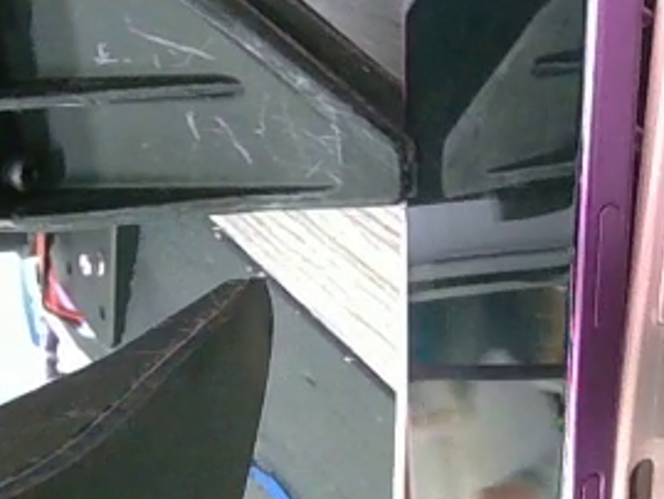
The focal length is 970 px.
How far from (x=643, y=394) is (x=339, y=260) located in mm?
119

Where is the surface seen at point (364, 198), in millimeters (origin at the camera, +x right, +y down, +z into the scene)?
(6, -9, 179)

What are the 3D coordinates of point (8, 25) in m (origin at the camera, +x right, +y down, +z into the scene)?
(-0.058, -0.041, 0.184)

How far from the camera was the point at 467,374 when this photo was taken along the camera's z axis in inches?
6.29

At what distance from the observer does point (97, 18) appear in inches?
7.06

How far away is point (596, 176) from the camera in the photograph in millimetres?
127

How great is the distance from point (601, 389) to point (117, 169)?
0.102m

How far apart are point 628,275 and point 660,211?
0.035 feet

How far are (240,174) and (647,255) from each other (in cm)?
8.3

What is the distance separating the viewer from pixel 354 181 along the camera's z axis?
17.9cm

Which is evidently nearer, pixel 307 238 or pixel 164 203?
pixel 164 203

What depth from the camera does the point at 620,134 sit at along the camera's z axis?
4.95 inches

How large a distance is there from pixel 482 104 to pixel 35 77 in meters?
0.087

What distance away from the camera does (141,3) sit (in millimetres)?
176

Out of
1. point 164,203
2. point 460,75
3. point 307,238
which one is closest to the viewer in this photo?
point 460,75

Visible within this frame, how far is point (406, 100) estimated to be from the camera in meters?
0.174

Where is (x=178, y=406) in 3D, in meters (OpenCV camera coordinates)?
(-0.016, 0.017, 0.112)

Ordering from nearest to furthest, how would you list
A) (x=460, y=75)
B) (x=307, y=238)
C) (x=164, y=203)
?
1. (x=460, y=75)
2. (x=164, y=203)
3. (x=307, y=238)

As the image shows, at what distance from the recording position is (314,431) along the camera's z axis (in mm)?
269

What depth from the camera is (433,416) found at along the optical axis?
17.0cm

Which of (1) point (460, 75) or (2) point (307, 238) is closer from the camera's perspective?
(1) point (460, 75)

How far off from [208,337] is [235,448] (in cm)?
2.0
